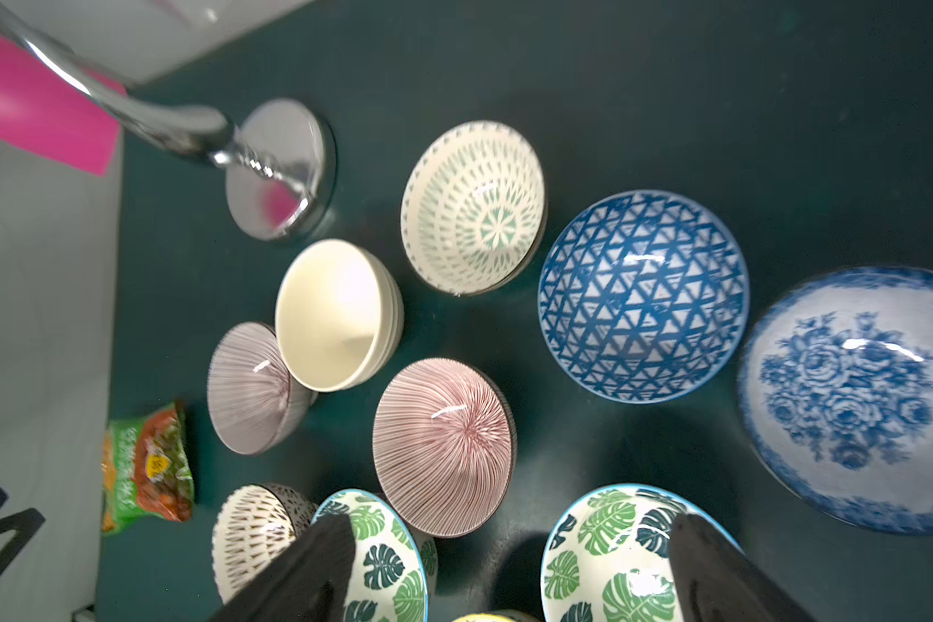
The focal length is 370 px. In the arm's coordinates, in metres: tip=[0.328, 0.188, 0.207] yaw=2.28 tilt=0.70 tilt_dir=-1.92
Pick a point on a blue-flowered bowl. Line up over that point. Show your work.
Blue-flowered bowl: at (880, 398)
Going straight down, the gripper lands at: (606, 438)
Gap right in the image: about 0.153 m
Gap up in the image: about 0.031 m
Image right, in the arm's axes = (cos(yaw), sin(yaw)) = (cos(2.28), sin(2.28)) = (-0.651, 0.759)
Image up, in the arm's axes = (-sin(yaw), cos(yaw)) = (-0.759, -0.651)
Move = gap right * image right + gap up * image up = 0.153 * (-0.651, 0.759) + 0.031 * (-0.759, -0.651) = (-0.123, 0.096) m
Goal = tip + move = (0.328, 0.188) + (-0.123, 0.096) = (0.205, 0.284) m
Length of the move = sqrt((-0.123)^2 + 0.096^2) = 0.156 m
Lined up to begin with (within 0.02 m)? 0.156 >= 0.02, so no
